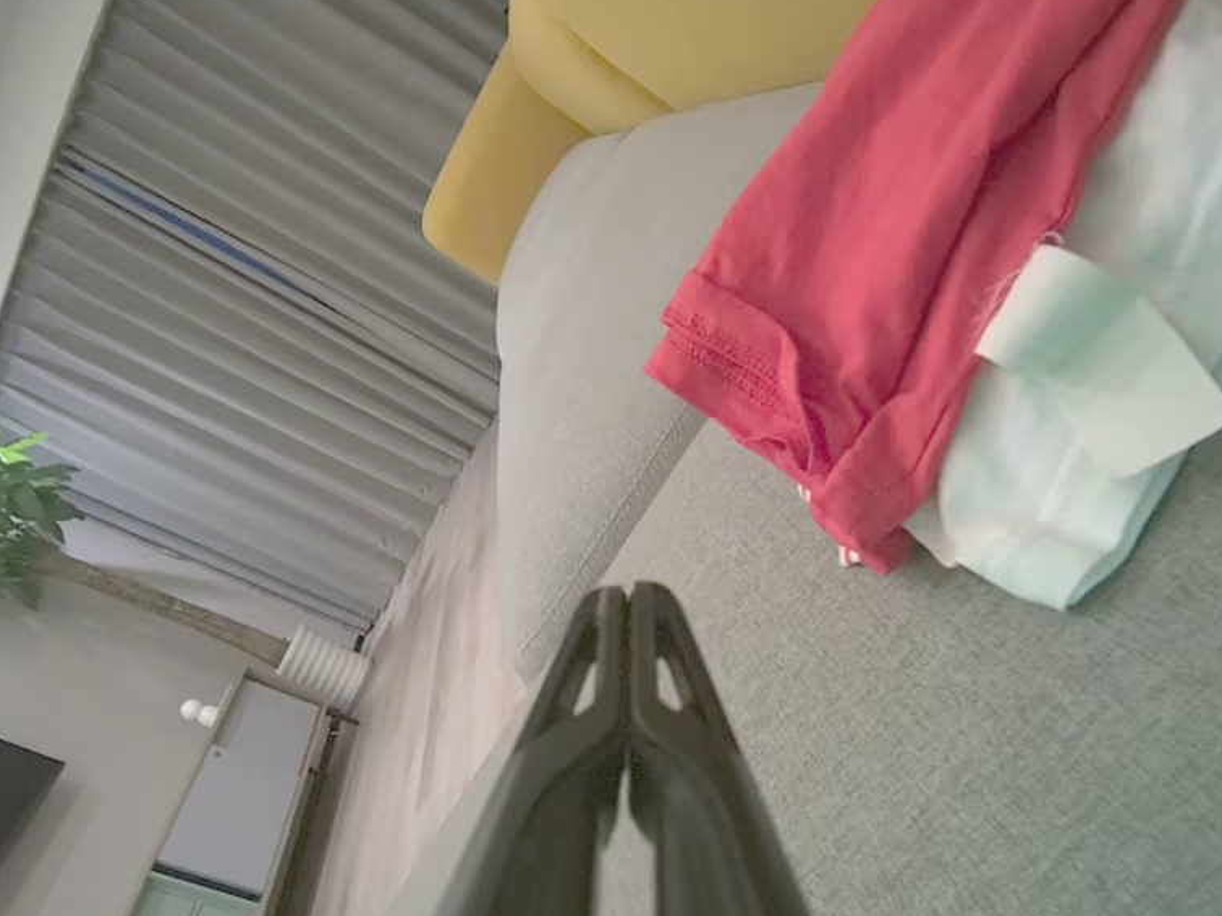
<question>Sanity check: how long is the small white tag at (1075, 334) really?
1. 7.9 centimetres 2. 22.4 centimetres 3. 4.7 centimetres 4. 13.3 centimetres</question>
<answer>3</answer>
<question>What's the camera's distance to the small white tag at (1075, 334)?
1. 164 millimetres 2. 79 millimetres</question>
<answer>1</answer>
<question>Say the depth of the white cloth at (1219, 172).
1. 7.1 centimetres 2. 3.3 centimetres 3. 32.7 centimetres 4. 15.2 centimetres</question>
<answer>4</answer>
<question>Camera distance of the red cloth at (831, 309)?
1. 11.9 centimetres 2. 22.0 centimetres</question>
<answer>2</answer>
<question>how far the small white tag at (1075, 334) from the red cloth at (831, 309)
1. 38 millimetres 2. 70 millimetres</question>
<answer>2</answer>
